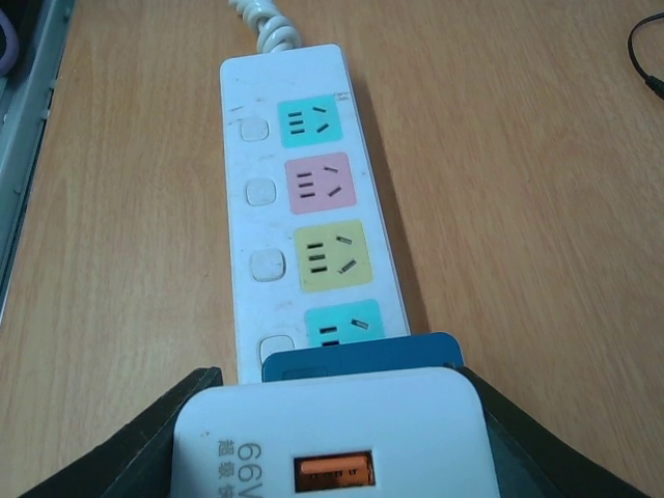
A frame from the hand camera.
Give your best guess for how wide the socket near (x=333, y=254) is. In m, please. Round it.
0.03
